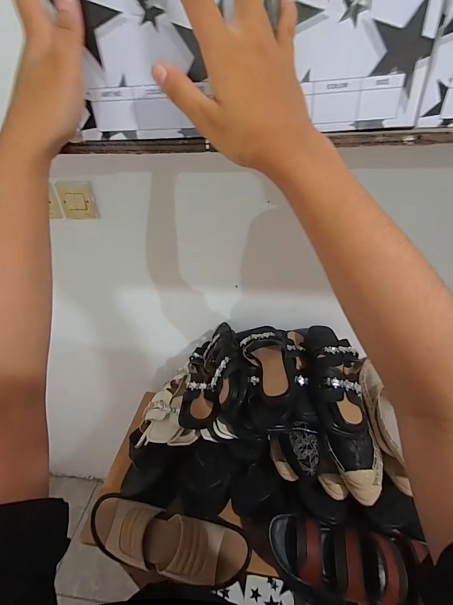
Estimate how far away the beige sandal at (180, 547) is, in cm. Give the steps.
Endpoints: (90, 523), (249, 563)
True span ≈ 32.6 cm
Span in the image = √((249 − 90)² + (563 − 523)²) = 164 px
Focal length ≈ 300 px
Distance = focal length × true span ÷ span in the image = 300 × 32.6 ÷ 164 = 59.6 cm
